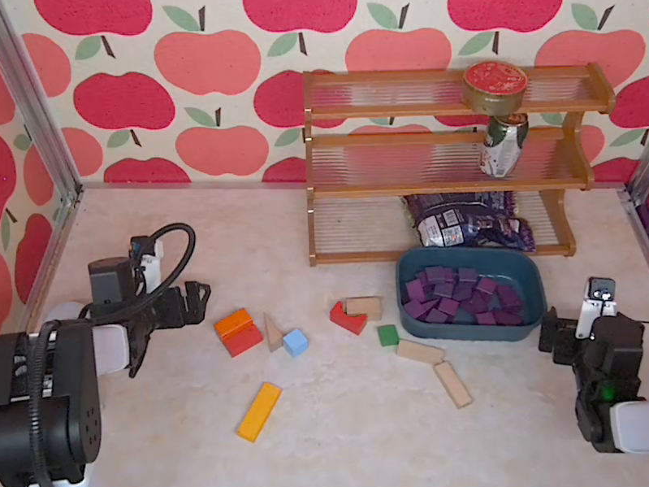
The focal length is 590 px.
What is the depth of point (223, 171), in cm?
125.4
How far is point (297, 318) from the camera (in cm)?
103.5
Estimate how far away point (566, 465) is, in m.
0.882
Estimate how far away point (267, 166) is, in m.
1.245
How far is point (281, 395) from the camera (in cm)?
94.5
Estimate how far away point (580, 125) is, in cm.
104.4
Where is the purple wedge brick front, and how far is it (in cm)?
(415, 293), 104.0 cm
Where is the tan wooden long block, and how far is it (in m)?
(452, 384), 0.948 m
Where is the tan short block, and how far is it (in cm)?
(373, 306), 102.8 cm
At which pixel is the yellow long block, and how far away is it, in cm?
(257, 415), 91.6 cm
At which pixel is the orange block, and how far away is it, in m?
(231, 321), 1.002 m
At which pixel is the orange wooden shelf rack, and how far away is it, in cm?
(397, 159), 121.8 cm
